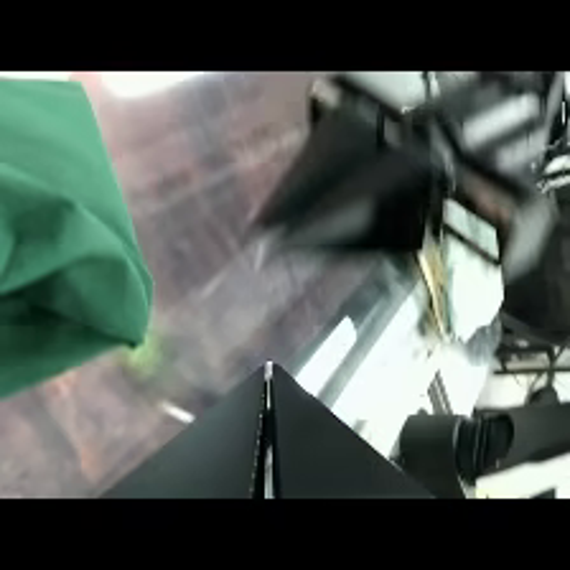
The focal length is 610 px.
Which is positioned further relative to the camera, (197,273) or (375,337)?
(375,337)

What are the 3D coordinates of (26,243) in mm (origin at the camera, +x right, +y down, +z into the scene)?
(-144, -31, 367)

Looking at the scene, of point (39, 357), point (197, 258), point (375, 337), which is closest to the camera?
point (39, 357)

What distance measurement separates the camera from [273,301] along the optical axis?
2.010 ft

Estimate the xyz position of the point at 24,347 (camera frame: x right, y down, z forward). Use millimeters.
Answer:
(-148, 32, 375)

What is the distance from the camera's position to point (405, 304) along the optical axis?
2.855 ft

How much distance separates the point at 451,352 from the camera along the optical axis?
0.993 metres

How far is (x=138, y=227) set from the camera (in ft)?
1.561

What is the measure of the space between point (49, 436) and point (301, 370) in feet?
0.994

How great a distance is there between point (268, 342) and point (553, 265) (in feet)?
4.260

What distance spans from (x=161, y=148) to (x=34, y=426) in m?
0.243

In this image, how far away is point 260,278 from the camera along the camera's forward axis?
59.9 centimetres

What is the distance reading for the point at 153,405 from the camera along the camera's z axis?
1.546ft

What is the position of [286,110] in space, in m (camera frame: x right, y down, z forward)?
(0.023, -0.201, 0.667)

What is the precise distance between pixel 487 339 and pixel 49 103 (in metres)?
0.969

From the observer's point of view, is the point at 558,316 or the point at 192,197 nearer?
the point at 192,197

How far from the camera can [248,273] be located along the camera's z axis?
0.583 metres

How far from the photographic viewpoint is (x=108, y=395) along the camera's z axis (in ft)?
1.434

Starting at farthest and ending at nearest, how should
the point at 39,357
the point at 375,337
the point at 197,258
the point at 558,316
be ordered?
the point at 558,316
the point at 375,337
the point at 197,258
the point at 39,357

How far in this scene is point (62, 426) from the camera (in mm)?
404

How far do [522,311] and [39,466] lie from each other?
158.3 centimetres
